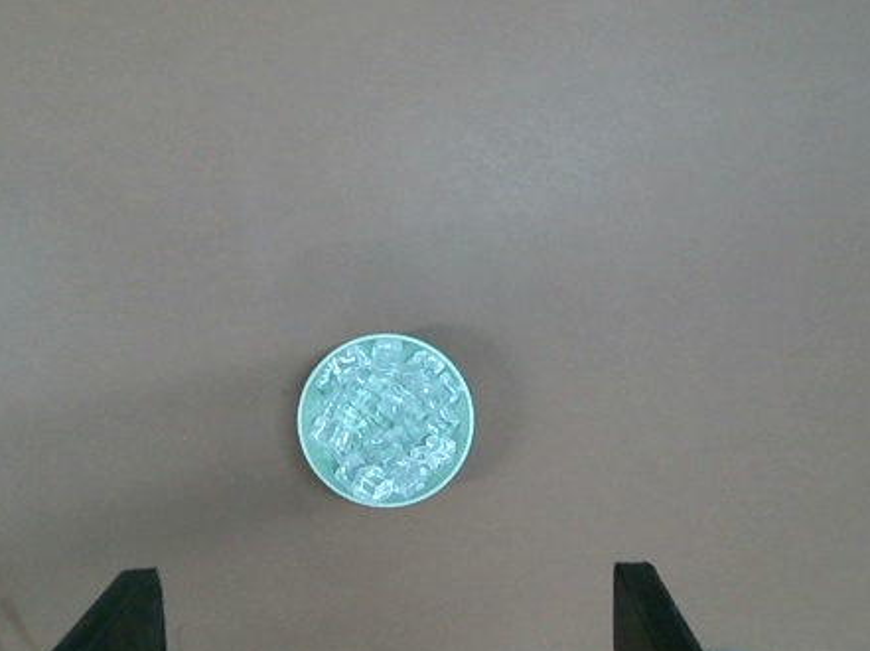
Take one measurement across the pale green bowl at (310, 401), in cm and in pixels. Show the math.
Actual size ≈ 13.6 cm
Opposite edges: (298, 421), (474, 421)
Size in pixels = 474 - 298 = 176 px
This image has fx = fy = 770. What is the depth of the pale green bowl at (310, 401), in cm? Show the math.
Distance = focal length × actual size / size in pixels = 770 × 13.6 / 176 = 59.5 cm
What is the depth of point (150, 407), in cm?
63.1
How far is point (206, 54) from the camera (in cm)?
61.1
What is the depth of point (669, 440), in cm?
64.4
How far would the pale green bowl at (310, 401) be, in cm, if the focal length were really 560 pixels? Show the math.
Distance = focal length × actual size / size in pixels = 560 × 13.6 / 176 = 43.3 cm
